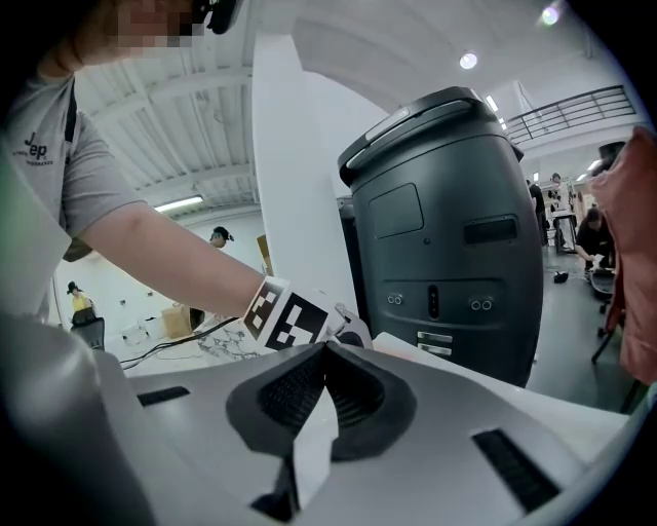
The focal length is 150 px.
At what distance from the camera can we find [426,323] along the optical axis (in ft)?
1.198

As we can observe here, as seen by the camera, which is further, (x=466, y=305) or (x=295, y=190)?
(x=295, y=190)

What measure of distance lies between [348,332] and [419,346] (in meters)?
0.340

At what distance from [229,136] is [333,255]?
243.9cm

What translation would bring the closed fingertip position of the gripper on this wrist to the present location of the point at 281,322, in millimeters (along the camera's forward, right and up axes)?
(21, -33, 3)

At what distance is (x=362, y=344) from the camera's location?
0.208 m

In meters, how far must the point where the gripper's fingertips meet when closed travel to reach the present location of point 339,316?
0.061

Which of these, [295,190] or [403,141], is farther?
[295,190]

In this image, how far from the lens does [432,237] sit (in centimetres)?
32.5

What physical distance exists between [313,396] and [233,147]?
2.871 meters

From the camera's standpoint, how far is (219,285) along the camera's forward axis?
0.586ft

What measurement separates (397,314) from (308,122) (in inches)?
29.41

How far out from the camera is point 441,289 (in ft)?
1.064

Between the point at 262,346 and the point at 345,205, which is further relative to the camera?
the point at 345,205

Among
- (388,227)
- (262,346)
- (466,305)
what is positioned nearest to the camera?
(262,346)

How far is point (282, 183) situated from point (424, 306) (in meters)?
0.537

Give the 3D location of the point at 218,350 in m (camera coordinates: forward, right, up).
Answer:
(0.599, -0.530, -0.419)

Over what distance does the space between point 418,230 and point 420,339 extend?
0.306 metres

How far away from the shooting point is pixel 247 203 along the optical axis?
11.076 ft

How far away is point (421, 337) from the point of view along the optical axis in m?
0.381

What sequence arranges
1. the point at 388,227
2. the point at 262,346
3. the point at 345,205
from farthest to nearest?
the point at 345,205 > the point at 388,227 > the point at 262,346

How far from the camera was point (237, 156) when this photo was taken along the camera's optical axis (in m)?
2.022

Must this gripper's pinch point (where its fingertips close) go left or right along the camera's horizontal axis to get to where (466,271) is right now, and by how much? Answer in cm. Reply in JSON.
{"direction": "right", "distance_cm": 31.3}

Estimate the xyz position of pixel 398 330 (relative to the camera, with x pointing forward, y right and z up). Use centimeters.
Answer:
(44.0, 22.2, -20.8)

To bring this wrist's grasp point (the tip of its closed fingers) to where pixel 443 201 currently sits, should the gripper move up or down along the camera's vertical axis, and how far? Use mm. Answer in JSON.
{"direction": "up", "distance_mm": 194}

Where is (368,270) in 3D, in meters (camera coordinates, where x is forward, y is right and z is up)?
(0.515, 0.135, -0.022)

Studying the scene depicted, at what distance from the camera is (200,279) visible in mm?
167
